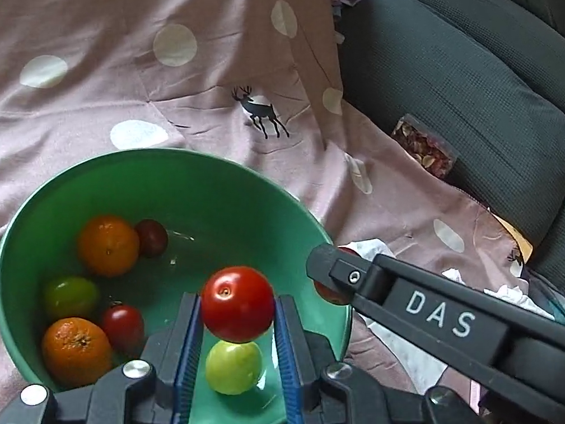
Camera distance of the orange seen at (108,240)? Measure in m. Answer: about 0.221 metres
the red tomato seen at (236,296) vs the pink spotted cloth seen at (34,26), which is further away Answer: the pink spotted cloth
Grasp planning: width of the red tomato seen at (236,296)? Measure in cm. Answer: about 2.5 centimetres
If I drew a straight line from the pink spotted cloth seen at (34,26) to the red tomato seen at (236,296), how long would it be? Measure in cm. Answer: about 49.0 centimetres
